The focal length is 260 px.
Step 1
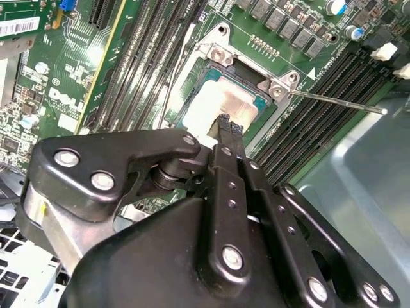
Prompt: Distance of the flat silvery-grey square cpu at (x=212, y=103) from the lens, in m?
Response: 0.173

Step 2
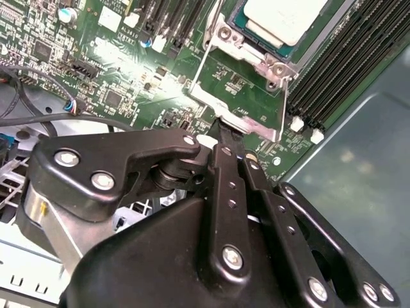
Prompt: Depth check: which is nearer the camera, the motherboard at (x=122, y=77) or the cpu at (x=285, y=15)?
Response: cpu

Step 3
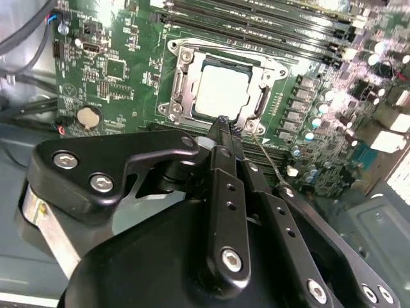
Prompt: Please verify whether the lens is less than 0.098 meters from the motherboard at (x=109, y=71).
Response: no

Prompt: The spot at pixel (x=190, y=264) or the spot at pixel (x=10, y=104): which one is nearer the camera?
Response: spot at pixel (x=190, y=264)

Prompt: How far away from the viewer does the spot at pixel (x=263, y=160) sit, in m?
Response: 0.258

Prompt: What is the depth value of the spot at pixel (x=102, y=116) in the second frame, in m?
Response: 0.203

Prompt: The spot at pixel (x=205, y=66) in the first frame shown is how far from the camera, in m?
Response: 0.166

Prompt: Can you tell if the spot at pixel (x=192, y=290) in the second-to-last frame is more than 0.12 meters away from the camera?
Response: no

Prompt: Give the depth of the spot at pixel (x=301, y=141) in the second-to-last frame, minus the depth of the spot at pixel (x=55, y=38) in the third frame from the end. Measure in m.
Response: 0.055

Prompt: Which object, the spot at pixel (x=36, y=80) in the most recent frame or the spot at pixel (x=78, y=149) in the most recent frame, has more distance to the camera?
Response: spot at pixel (x=36, y=80) in the most recent frame

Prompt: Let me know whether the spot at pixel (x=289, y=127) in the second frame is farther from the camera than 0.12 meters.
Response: yes

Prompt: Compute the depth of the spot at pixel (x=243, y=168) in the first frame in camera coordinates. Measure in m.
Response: 0.122

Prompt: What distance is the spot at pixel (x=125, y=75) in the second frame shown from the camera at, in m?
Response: 0.192

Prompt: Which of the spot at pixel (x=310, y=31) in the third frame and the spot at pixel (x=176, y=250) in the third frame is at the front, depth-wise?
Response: spot at pixel (x=176, y=250) in the third frame

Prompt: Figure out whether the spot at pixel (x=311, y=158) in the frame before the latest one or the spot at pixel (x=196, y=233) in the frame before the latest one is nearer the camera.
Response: spot at pixel (x=196, y=233) in the frame before the latest one

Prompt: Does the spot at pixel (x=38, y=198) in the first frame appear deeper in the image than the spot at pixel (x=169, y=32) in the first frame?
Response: no

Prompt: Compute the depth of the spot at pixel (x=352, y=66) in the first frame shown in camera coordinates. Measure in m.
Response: 0.163

